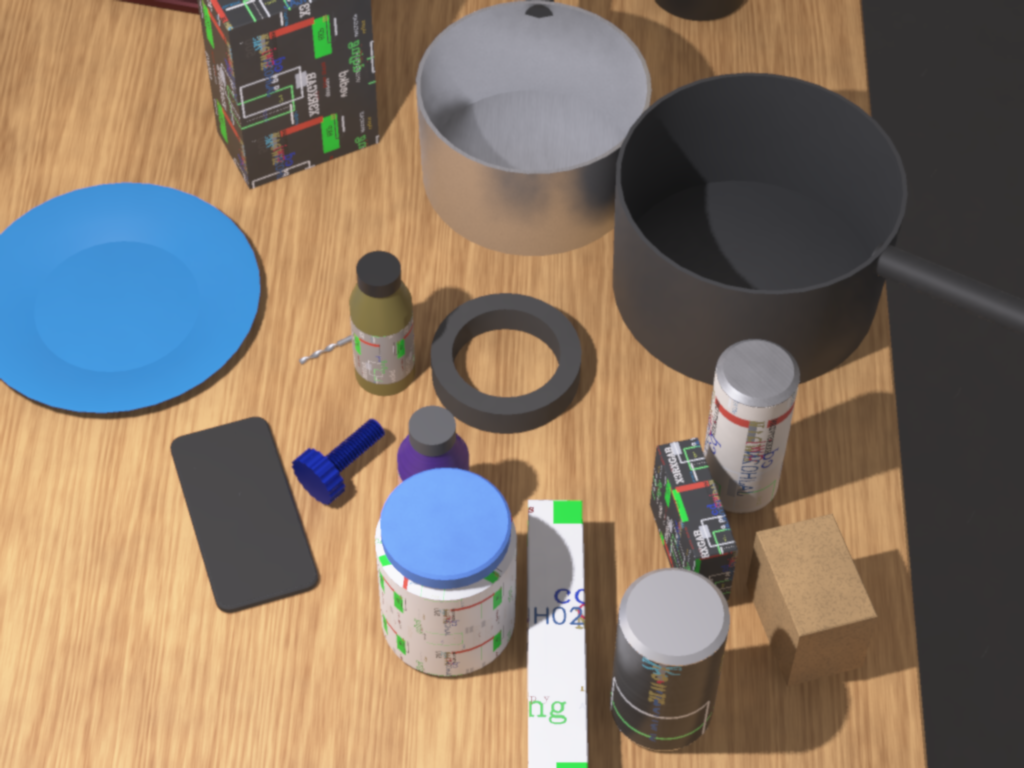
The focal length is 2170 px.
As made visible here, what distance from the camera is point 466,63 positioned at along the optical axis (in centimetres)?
163.7

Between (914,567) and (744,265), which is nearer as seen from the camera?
(744,265)

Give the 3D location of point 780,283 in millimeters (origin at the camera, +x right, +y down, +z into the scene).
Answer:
(195, -73, 1576)

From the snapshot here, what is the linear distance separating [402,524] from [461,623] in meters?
0.074

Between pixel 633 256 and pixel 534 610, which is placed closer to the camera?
pixel 534 610

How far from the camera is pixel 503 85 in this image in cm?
167.6

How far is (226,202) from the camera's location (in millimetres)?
1620

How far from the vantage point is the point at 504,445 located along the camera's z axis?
1.497 meters

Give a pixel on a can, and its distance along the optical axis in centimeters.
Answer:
(750, 422), 137.4 centimeters

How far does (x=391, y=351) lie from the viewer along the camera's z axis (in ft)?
4.849

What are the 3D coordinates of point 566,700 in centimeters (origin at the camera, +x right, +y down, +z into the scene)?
(3.4, 19.5, 133.4)

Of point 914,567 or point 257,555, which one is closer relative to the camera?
point 257,555

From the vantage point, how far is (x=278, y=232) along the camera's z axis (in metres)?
1.604

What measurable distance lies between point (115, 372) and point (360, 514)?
210mm

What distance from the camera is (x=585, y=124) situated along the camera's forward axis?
1.664m

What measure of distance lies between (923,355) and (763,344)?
124.3 cm

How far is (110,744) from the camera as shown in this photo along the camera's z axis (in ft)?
4.472

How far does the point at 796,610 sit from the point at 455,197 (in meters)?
0.418
